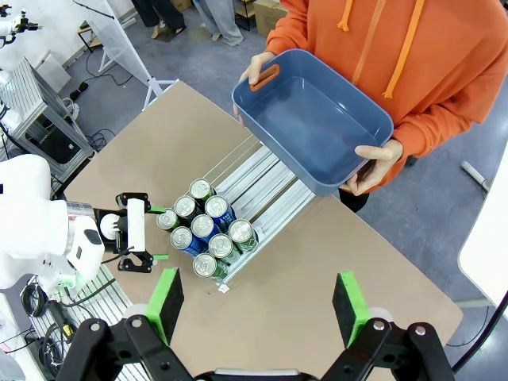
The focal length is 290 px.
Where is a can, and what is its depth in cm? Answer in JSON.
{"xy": [223, 249], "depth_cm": 58.9}
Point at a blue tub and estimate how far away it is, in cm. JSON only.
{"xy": [304, 110], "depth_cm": 60.9}
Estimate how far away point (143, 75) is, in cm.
194.6
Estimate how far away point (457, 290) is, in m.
1.375
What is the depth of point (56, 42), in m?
2.209
